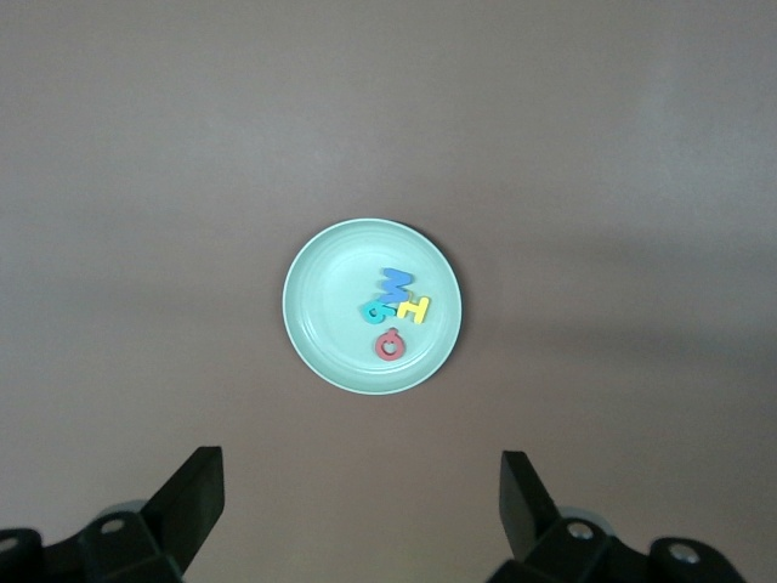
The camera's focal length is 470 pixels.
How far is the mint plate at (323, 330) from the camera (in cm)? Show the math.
Physical size ~ 20.0 cm
Edge pixels: (282, 306), (461, 306)
Size in the image = 461 - 282 = 179 px
Distance from the camera = focal length * physical size / size in the image = 470 * 20.0 / 179 = 52.5 cm
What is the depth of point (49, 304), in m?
0.593
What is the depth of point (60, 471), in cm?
64.4
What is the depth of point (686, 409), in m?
0.526
